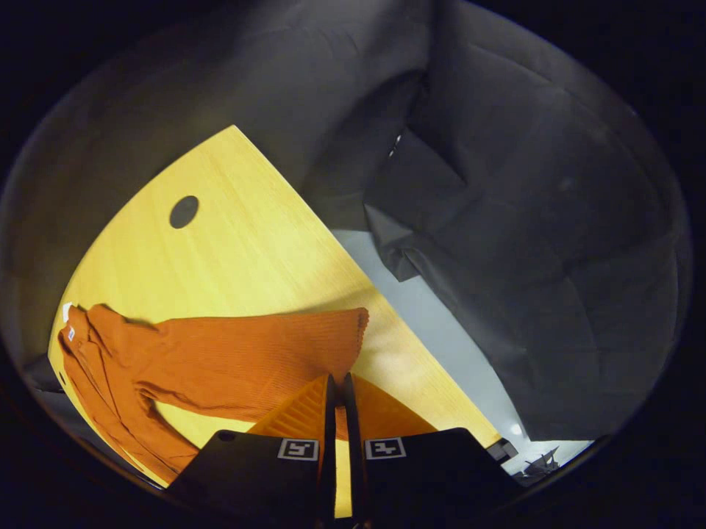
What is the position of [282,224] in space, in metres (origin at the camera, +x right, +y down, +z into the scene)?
(-0.077, -0.051, 0.251)

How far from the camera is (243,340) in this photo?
0.683ft

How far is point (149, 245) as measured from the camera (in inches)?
9.91

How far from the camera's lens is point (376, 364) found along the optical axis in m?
0.201

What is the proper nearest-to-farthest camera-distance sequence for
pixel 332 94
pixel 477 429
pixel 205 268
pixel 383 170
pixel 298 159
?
1. pixel 477 429
2. pixel 205 268
3. pixel 332 94
4. pixel 298 159
5. pixel 383 170

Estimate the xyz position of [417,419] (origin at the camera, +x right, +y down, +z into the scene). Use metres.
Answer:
(0.030, 0.079, 0.083)

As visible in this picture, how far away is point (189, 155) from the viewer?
0.295m

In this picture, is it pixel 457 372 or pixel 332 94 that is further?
pixel 457 372

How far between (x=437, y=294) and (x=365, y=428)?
0.914m

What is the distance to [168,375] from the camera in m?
0.190

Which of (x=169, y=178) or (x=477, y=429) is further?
(x=169, y=178)

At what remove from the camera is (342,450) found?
15.9cm

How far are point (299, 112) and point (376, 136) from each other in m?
0.209

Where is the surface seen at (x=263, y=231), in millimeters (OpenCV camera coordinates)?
(-99, -43, 250)

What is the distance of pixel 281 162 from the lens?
0.457 meters

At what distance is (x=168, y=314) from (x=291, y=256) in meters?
0.185

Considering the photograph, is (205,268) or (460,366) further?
(460,366)

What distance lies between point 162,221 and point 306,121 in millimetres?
334

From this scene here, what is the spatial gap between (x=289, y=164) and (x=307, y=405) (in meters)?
0.519

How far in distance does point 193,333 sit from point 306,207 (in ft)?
0.684

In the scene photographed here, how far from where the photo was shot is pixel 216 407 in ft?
0.589

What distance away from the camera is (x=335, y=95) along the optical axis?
0.341 meters

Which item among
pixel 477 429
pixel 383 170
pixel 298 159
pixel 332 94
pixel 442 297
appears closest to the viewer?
pixel 477 429
